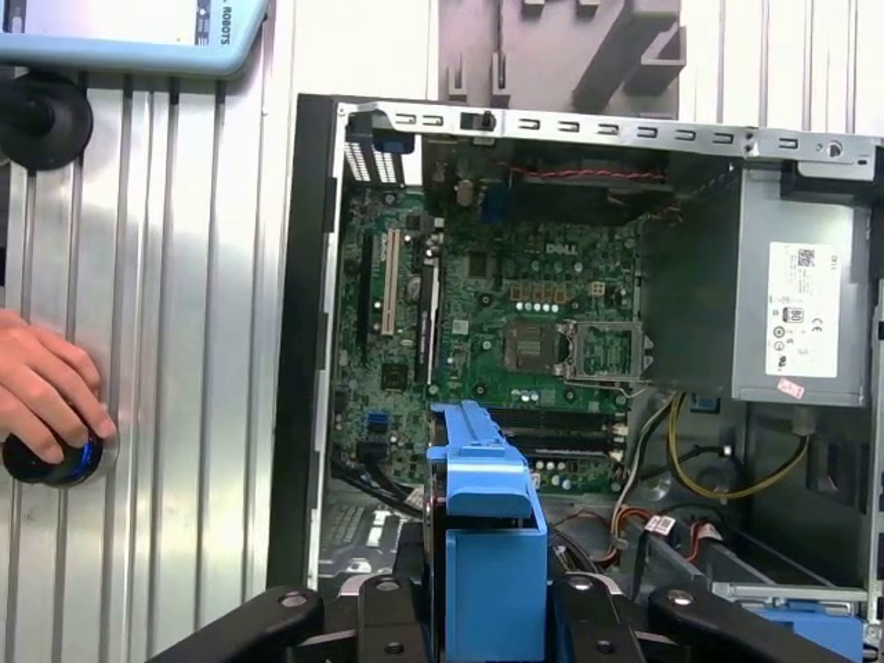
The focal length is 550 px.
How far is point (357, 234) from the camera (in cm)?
45.4
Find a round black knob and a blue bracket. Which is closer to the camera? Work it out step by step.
Round black knob: at (22, 463), depth ≈ 41.1 cm
Blue bracket: at (495, 562), depth ≈ 11.4 cm
Depths: 11.4 < 41.1
Closer to the camera: blue bracket
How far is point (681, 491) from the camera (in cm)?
45.8
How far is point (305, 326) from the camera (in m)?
0.296
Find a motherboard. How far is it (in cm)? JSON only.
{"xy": [464, 303], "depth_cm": 45.6}
